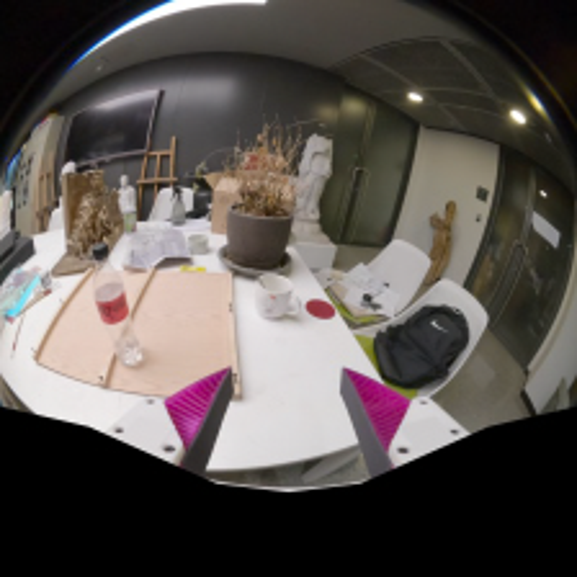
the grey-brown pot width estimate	19 cm.
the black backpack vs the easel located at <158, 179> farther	The easel.
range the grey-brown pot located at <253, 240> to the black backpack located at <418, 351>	77 cm.
